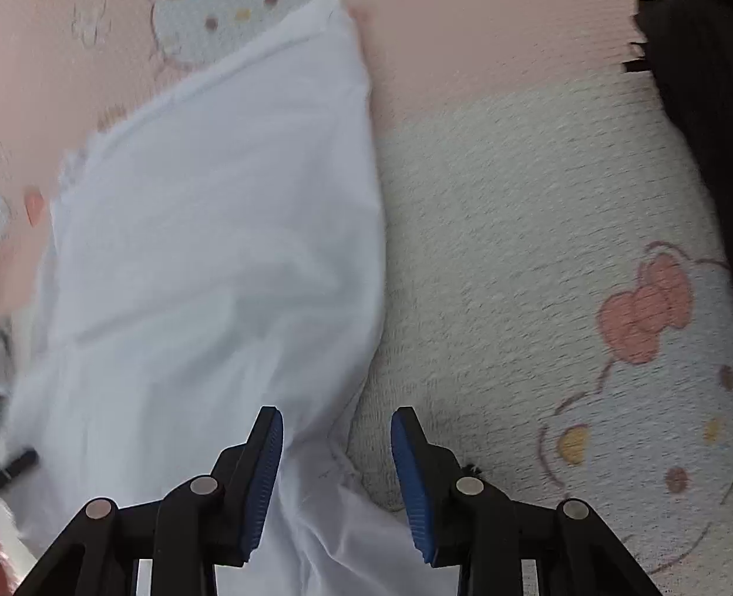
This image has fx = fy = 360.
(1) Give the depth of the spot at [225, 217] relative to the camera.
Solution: approximately 8.1 in
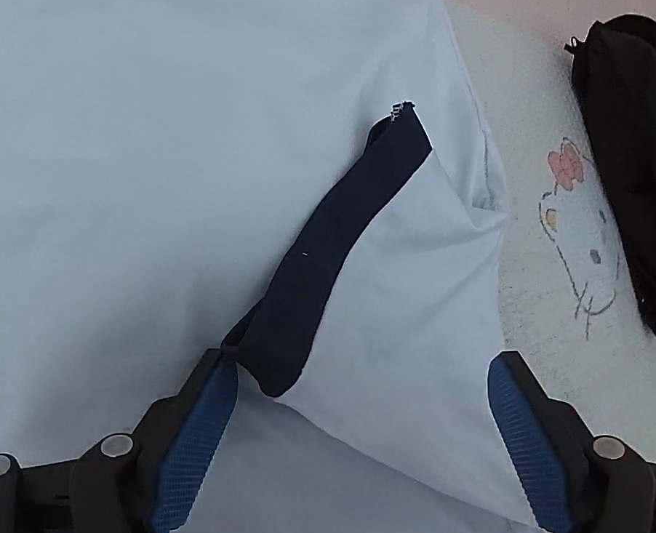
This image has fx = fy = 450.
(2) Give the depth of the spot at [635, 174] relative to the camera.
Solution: approximately 10.8 in
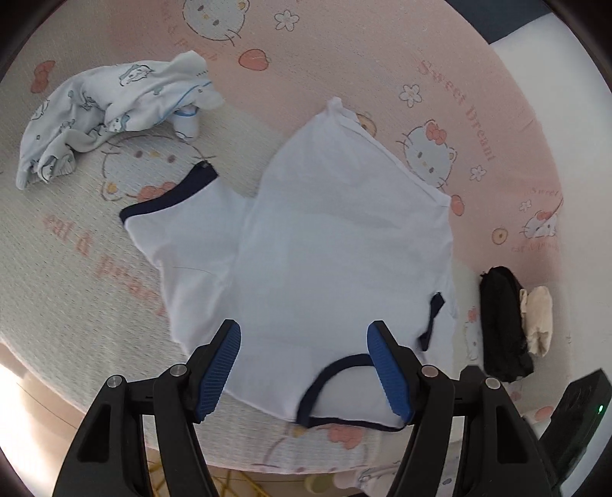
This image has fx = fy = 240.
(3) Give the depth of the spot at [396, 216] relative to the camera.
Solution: approximately 14.2 in
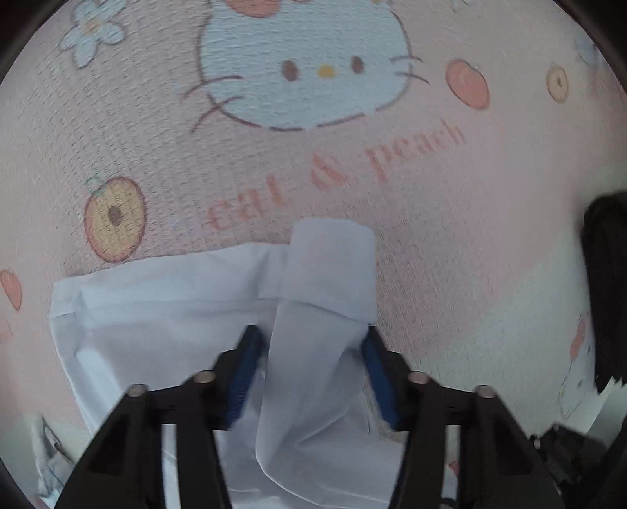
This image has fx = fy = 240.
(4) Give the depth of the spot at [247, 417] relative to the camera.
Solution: approximately 4.0 in
